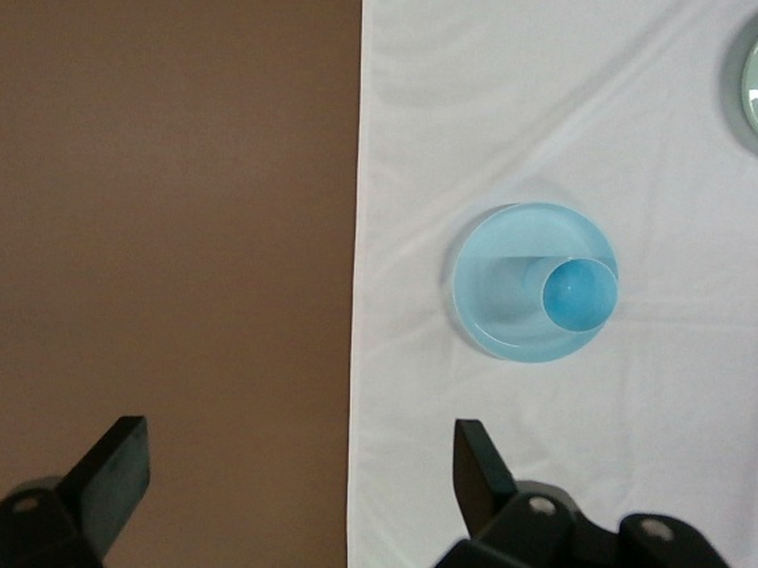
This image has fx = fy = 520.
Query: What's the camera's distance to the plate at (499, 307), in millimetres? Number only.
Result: 600
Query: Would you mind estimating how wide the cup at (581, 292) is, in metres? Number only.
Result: 0.097
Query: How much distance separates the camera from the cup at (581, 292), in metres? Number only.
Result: 0.546
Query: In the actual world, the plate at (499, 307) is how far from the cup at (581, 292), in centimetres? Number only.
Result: 9.1
